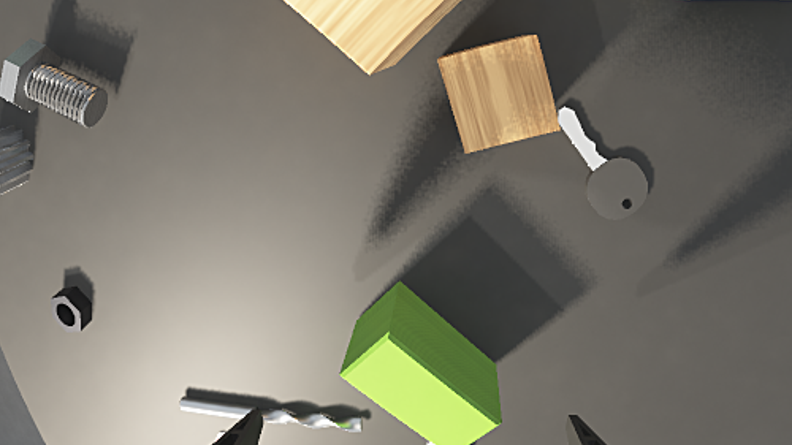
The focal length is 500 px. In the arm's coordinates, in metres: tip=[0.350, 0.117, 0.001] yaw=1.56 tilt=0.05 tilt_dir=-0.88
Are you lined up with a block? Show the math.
Block: pixel (423, 371)
Spot straight below the gripper: (414, 408)
Gap right in the picture ≈ 0.004 m
Gap up in the picture ≈ 0.017 m
Picture right, in the arm's axes = (cos(yaw), sin(yaw)) = (cos(1.56), sin(1.56)) = (0.011, 1.000)
Picture up, in the arm's axes = (-sin(yaw), cos(yaw)) = (-1.000, 0.011)
Move = gap right × picture right + gap up × picture up = 0.004 × (0.011, 1.000) + 0.017 × (-1.000, 0.011) = (-0.017, 0.004) m
Goal = tip + move = (0.350, 0.117) + (-0.017, 0.004) = (0.333, 0.121) m
Length of the move = √((-0.017)² + 0.004²) = 0.017 m
Lined up (within 0.02 m)? 0.017 < 0.02, so yes
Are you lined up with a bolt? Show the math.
Bolt: pixel (49, 86)
Spot straight below the gripper: (414, 408)
Gap right in the picture ≈ -0.135 m
Gap up in the picture ≈ 0.118 m
Picture right, in the arm's axes = (cos(yaw), sin(yaw)) = (cos(1.56), sin(1.56)) = (0.011, 1.000)
Picture up, in the arm's axes = (-sin(yaw), cos(yaw)) = (-1.000, 0.011)
Move = gap right × picture right + gap up × picture up = -0.135 × (0.011, 1.000) + 0.118 × (-1.000, 0.011) = (-0.119, -0.134) m
Goal = tip + move = (0.350, 0.117) + (-0.119, -0.134) = (0.231, -0.017) m
Length of the move = √((-0.119)² + (-0.134)²) = 0.179 m
Lined up (within 0.02 m)? 0.179 ≥ 0.02, so no
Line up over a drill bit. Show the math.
Drill bit: pixel (270, 414)
Spot straight below the gripper: (414, 408)
Gap right in the picture ≈ -0.071 m
Gap up in the picture ≈ -0.039 m
Picture right, in the arm's axes = (cos(yaw), sin(yaw)) = (cos(1.56), sin(1.56)) = (0.011, 1.000)
Picture up, in the arm's axes = (-sin(yaw), cos(yaw)) = (-1.000, 0.011)
Move = gap right × picture right + gap up × picture up = -0.071 × (0.011, 1.000) + (-0.039) × (-1.000, 0.011) = (0.038, -0.071) m
Goal = tip + move = (0.350, 0.117) + (0.038, -0.071) = (0.388, 0.046) m
Length of the move = √(0.038² + (-0.071)²) = 0.081 m
Lined up before the move (within 0.02 m)? 0.081 ≥ 0.02, so no
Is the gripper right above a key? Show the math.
Key: pixel (605, 174)
Spot straight below the gripper: (414, 408)
Gap right in the picture ≈ 0.064 m
Gap up in the picture ≈ 0.076 m
Picture right, in the arm's axes = (cos(yaw), sin(yaw)) = (cos(1.56), sin(1.56)) = (0.011, 1.000)
Picture up, in the arm's axes = (-sin(yaw), cos(yaw)) = (-1.000, 0.011)
Move = gap right × picture right + gap up × picture up = 0.064 × (0.011, 1.000) + 0.076 × (-1.000, 0.011) = (-0.075, 0.065) m
Goal = tip + move = (0.350, 0.117) + (-0.075, 0.065) = (0.275, 0.182) m
Length of the move = √((-0.075)² + 0.065²) = 0.099 m
Lined up (within 0.02 m)? 0.099 ≥ 0.02, so no
